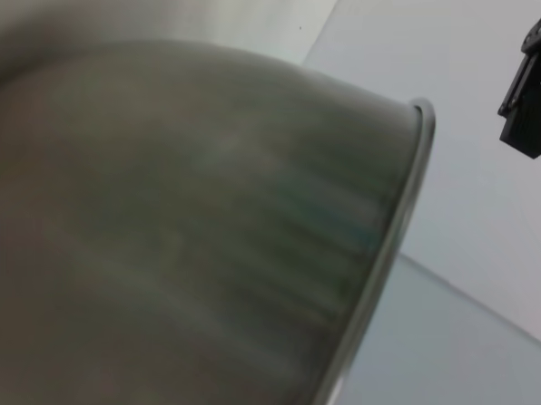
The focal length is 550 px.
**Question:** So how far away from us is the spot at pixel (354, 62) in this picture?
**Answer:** It's roughly 75.3 cm from the lens.

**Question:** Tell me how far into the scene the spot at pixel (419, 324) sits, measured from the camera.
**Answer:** About 73.9 cm from the camera.

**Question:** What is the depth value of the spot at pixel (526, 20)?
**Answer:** Maybe 66.8 cm.

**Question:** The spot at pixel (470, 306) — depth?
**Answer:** Maybe 82.8 cm.

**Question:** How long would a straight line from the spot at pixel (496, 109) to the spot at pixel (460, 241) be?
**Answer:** Somewhere around 20.4 cm.

